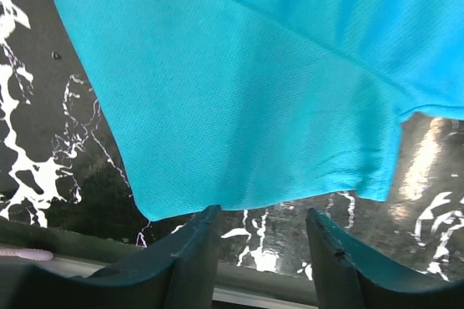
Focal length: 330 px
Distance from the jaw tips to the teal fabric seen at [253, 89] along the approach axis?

Looks like 5 centimeters.

